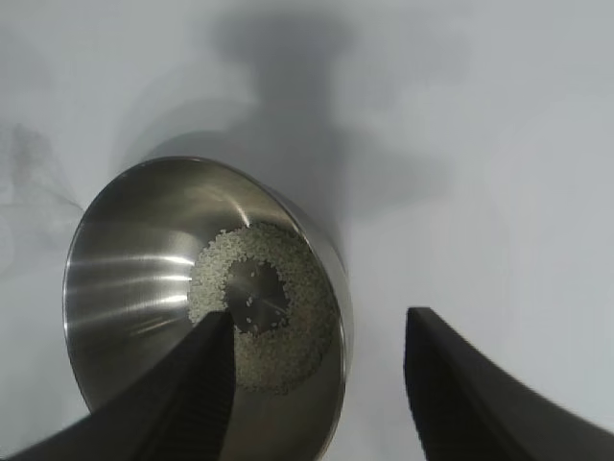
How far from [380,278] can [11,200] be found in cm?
34.9

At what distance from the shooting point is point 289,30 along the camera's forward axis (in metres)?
0.353

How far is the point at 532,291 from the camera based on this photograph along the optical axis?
29.4 cm

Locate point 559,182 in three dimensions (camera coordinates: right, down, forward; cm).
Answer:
(14.5, -2.1, 28.9)

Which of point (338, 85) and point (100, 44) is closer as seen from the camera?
point (338, 85)

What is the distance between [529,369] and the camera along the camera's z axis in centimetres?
29.4

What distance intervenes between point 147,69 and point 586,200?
1.084 feet

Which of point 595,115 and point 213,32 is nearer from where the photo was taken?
point 595,115

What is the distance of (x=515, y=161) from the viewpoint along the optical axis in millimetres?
298

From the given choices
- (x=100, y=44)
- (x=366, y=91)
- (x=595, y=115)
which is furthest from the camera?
(x=100, y=44)

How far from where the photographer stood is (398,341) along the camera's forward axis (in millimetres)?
324

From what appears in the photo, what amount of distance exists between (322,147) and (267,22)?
0.336ft

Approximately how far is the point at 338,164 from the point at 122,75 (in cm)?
20.5

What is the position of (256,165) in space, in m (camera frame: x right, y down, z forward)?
(-0.039, -0.040, 0.362)

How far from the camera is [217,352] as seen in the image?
0.102 meters

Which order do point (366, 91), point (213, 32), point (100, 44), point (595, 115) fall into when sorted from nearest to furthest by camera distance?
1. point (595, 115)
2. point (366, 91)
3. point (213, 32)
4. point (100, 44)

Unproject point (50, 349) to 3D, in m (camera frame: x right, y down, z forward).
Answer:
(-0.229, 0.114, 0.439)

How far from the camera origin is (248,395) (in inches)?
13.83

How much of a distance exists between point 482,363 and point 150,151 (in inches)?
14.03

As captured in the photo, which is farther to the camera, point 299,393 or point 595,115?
point 299,393

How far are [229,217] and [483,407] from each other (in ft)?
0.962

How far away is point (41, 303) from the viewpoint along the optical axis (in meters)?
0.442

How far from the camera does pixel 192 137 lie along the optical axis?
0.384m
